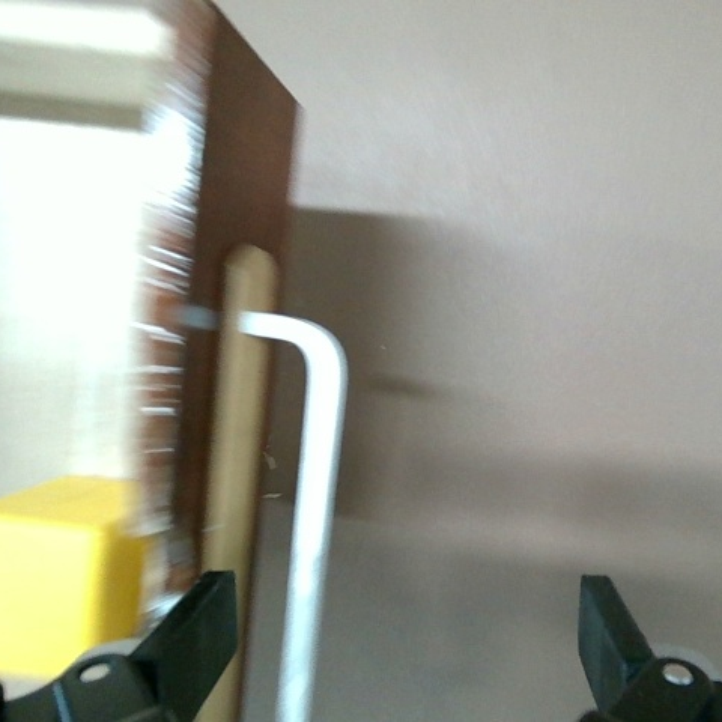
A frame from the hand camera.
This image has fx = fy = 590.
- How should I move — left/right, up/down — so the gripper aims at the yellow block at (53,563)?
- 111 millimeters to the left, 1 millimeter up.
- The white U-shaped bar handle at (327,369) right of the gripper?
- No.
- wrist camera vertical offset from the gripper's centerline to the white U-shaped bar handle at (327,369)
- 60 millimeters up.
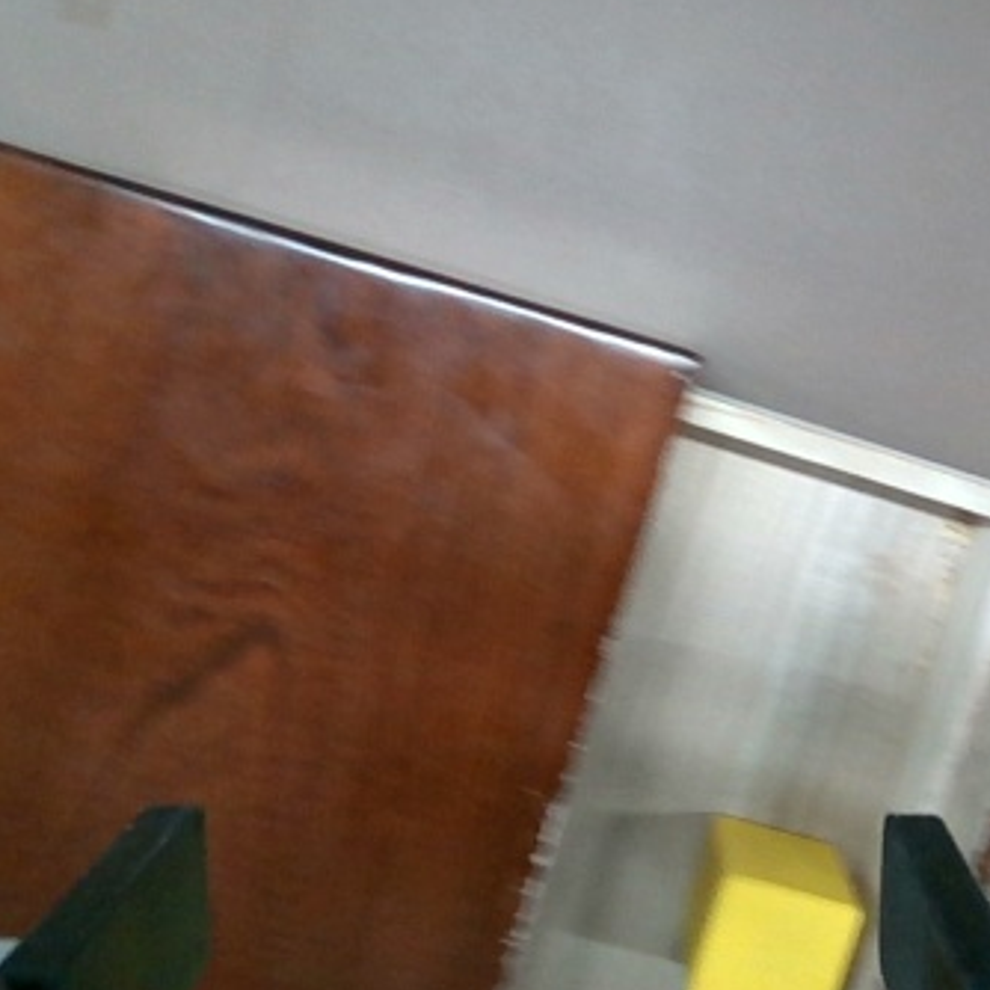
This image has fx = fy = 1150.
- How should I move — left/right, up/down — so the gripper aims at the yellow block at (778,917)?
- 63 millimeters to the right, 129 millimeters down.
